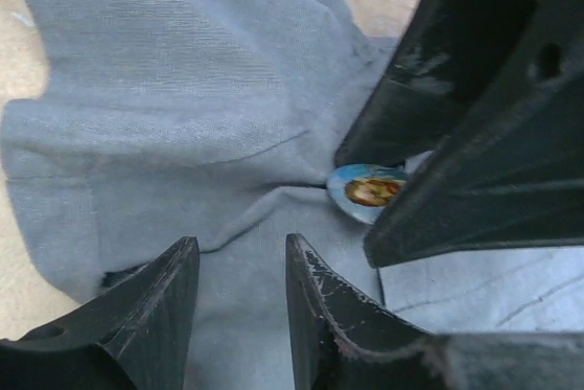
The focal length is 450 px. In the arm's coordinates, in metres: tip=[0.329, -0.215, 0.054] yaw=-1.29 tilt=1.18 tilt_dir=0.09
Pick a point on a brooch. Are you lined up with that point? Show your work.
Brooch: at (369, 190)
Spot straight below the gripper: (214, 253)
Gap right in the picture ≈ 0.046 m
Gap up in the picture ≈ 0.021 m
Picture right, in the arm's axes = (cos(yaw), sin(yaw)) = (cos(-1.29), sin(-1.29)) = (0.277, -0.961)
Picture up, in the arm's axes = (-sin(yaw), cos(yaw)) = (0.961, 0.277)
Move = gap right · picture right + gap up · picture up = 0.046 · (0.277, -0.961) + 0.021 · (0.961, 0.277) = (0.033, -0.038) m
Target = tip + move = (0.329, -0.215) + (0.033, -0.038) = (0.362, -0.253) m
Distance to move = √(0.033² + (-0.038)²) = 0.050 m
Lined up (within 0.02 m)? 0.050 ≥ 0.02, so no
